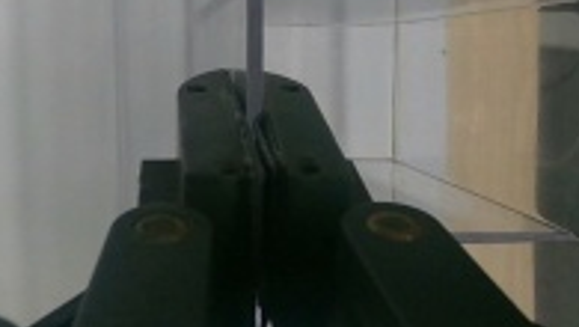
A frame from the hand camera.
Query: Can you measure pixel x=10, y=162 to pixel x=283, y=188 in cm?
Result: 12.8
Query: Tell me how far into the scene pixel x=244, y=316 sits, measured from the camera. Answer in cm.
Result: 8.7
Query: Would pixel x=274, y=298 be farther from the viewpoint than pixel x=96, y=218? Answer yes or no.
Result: no
